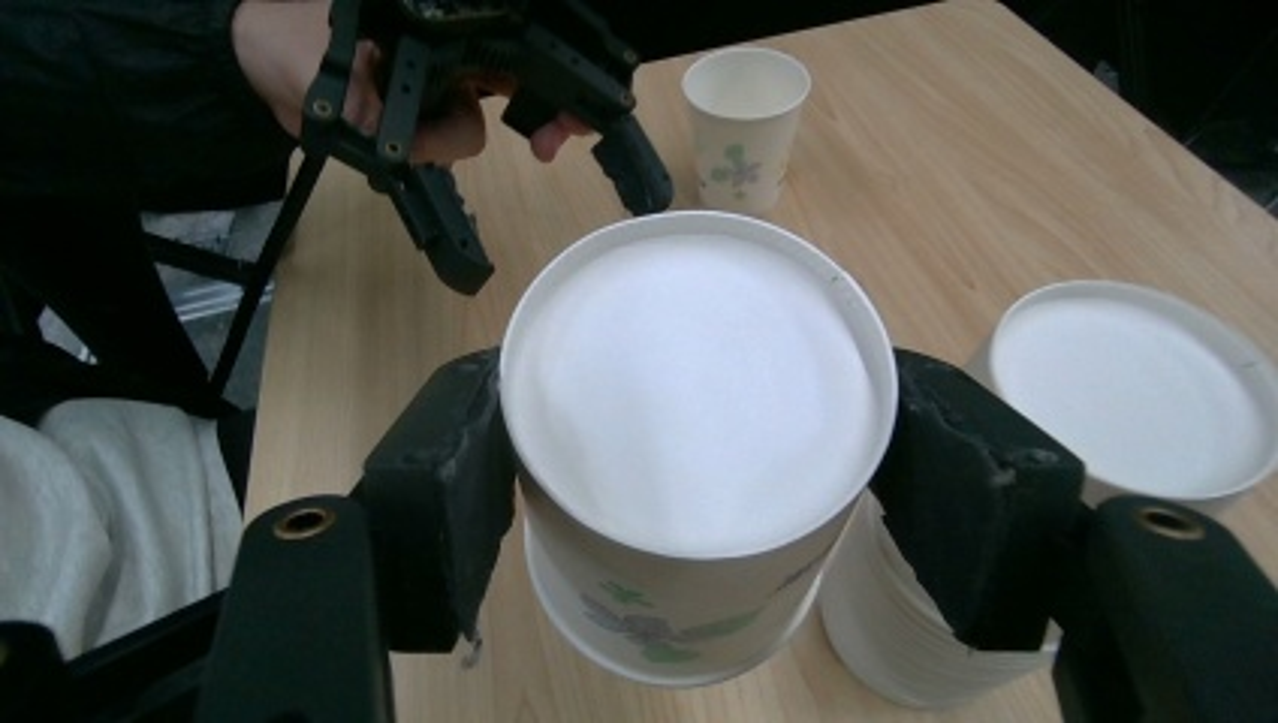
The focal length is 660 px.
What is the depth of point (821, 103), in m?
0.488
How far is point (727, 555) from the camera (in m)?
0.071
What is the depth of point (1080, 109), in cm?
45.8
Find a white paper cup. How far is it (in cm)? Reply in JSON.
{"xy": [697, 369], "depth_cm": 8.6}
